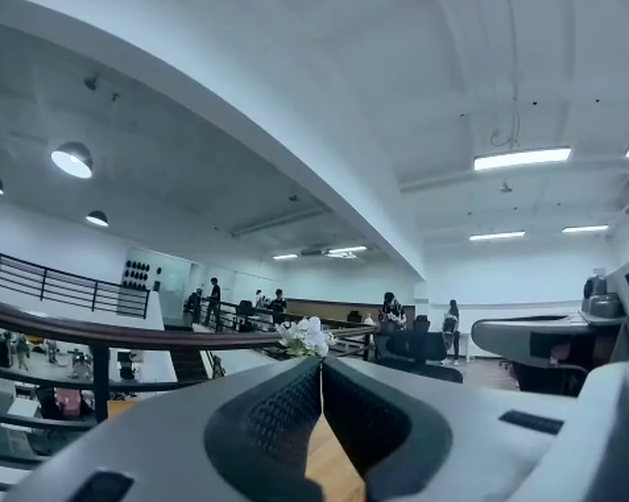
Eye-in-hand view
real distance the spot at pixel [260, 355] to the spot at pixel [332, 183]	3.4 metres
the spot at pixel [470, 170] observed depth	2.8 metres
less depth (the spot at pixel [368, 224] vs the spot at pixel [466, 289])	the spot at pixel [368, 224]
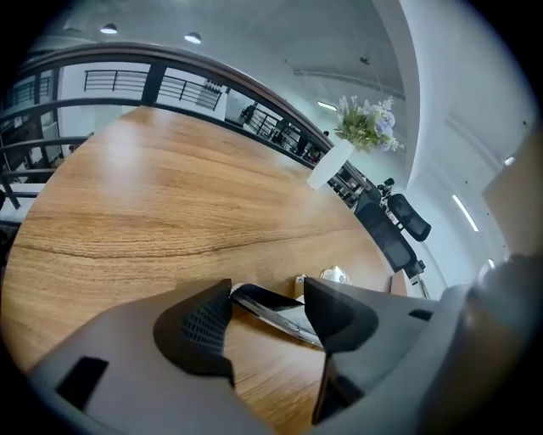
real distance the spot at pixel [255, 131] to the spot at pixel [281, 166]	5.2 metres
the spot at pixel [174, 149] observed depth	0.2 metres
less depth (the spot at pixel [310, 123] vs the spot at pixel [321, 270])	the spot at pixel [321, 270]
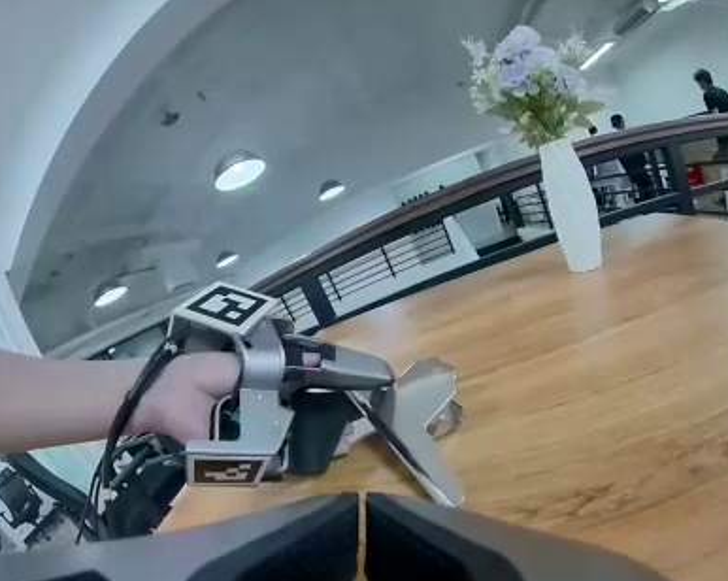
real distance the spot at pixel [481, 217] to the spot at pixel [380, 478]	6.3 metres
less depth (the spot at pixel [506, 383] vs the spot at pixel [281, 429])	the spot at pixel [281, 429]
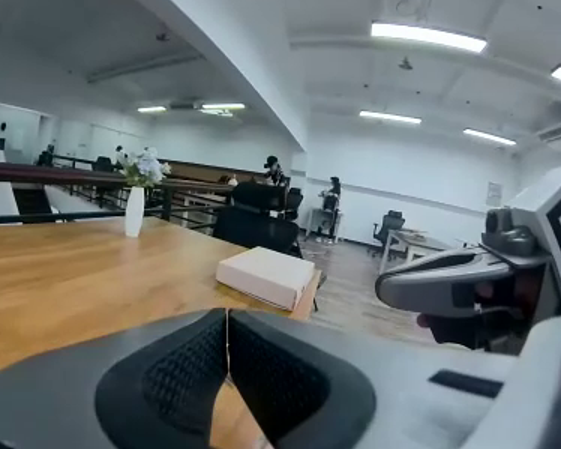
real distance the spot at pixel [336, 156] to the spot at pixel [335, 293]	3.7 metres
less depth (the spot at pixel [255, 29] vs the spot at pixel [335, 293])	the spot at pixel [255, 29]
